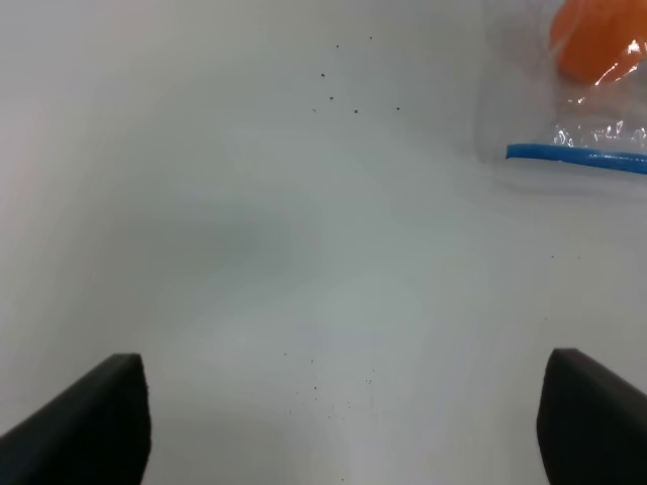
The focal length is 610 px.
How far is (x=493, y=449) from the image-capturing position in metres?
0.351

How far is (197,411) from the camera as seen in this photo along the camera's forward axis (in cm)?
36.0

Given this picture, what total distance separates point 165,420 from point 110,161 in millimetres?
208

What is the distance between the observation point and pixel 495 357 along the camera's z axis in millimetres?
381

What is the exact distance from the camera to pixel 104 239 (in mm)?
426

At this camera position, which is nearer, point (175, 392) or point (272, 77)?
point (175, 392)

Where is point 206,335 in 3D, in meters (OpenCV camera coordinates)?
(-0.077, 0.056, 0.386)

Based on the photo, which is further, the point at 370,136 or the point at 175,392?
the point at 370,136

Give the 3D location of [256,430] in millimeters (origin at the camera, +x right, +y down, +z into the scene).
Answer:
(-42, 106, 354)

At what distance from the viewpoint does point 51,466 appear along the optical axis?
85 millimetres

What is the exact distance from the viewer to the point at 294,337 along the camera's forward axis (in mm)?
386

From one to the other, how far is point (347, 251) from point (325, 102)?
0.461ft

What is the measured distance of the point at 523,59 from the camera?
527mm

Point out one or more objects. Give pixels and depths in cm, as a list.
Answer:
- tabletop (252, 252): 42.3 cm
- bag (596, 111): 49.4 cm

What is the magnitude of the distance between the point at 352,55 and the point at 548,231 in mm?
221

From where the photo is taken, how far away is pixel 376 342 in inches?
15.17

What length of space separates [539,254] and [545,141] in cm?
10.7

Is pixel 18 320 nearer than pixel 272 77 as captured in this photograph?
Yes
